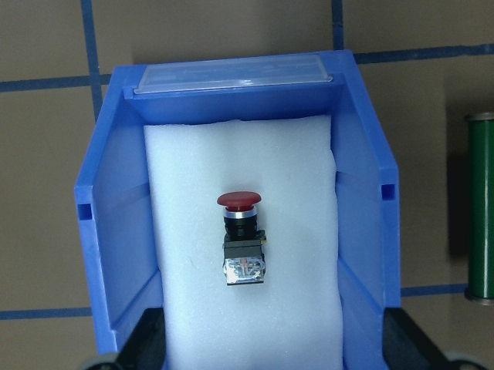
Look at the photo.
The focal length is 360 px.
length of the red-capped button - 4 centimeters
the red-capped button depth estimate - 30 centimeters
